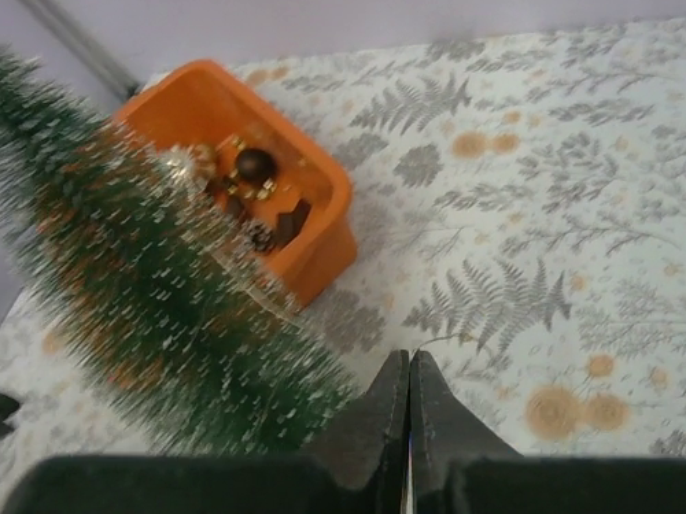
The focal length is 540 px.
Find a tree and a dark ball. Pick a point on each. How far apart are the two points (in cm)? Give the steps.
Tree: at (218, 372), depth ≈ 26.7 cm
Dark ball: at (254, 165), depth ≈ 63.6 cm
Difference across the image ≈ 21.4 cm
Depth difference = 63.6 - 26.7 = 36.9 cm
Distance = √(difference across the image² + depth difference²) = √(21.4² + 36.9²) = 42.7 cm
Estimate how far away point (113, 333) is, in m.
0.25
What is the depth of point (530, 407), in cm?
44.7
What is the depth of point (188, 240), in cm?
25.3
